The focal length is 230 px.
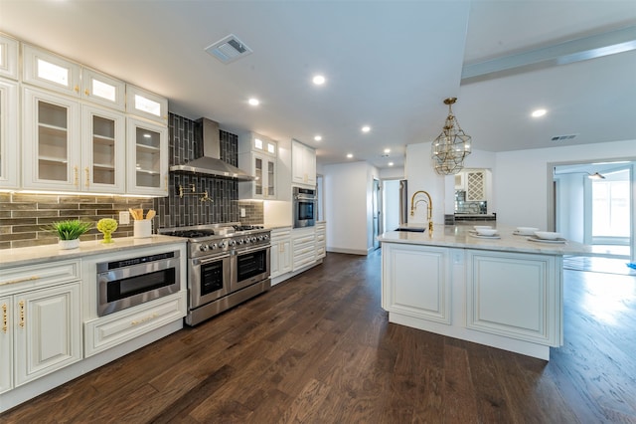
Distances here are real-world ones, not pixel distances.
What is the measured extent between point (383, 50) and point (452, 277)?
2123 millimetres

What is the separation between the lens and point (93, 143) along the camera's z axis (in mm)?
2164

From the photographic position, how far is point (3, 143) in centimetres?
164

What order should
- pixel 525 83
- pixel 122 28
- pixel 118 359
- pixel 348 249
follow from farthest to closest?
pixel 348 249 → pixel 525 83 → pixel 118 359 → pixel 122 28

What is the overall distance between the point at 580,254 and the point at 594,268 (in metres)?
4.68

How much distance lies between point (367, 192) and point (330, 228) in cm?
145

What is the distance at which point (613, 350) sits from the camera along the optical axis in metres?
2.03

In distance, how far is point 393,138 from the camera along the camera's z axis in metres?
4.20

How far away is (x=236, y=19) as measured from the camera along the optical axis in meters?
1.51

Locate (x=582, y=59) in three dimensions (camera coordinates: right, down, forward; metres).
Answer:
(2.24, -1.29, 1.95)

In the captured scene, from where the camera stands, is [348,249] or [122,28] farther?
[348,249]

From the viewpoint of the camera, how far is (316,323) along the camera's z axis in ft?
8.32

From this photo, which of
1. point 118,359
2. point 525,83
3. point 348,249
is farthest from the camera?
point 348,249

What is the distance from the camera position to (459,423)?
4.42ft

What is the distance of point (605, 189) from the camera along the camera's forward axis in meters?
6.36

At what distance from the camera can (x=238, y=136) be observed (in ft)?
12.8

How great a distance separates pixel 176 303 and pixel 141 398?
0.90 metres

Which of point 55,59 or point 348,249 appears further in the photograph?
point 348,249

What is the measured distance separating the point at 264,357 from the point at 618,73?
4280 mm

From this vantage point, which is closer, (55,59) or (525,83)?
(55,59)

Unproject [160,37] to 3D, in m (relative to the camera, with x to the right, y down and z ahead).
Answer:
(-1.14, -1.26, 1.66)

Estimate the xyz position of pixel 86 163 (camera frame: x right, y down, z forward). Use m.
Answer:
(-2.04, -0.43, 2.03)

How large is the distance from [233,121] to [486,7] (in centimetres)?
294
